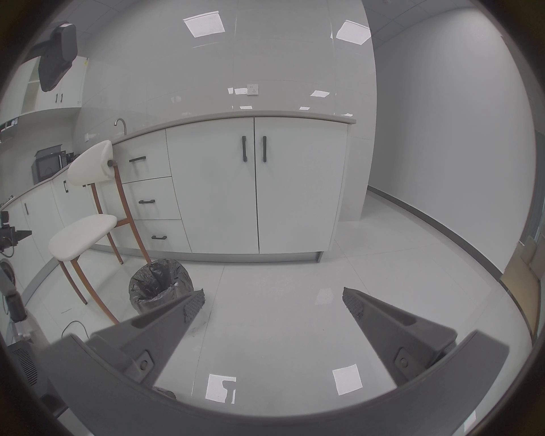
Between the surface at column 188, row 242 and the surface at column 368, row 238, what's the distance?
52.6 in.
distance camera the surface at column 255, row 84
33.2 in.
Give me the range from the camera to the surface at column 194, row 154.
21.6 in.
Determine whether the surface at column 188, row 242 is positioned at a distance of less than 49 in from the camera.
Yes.
